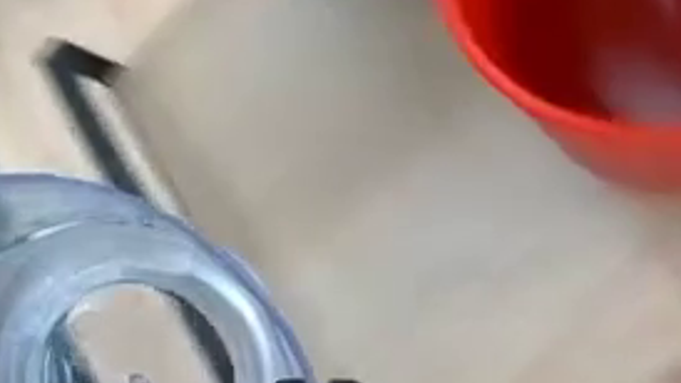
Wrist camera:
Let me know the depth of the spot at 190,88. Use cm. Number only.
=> 29.7
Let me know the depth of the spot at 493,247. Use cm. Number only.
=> 24.2
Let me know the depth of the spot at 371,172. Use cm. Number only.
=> 26.2
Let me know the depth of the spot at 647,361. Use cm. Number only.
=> 22.1
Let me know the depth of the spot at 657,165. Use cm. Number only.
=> 16.3
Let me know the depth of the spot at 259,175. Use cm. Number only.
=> 27.9
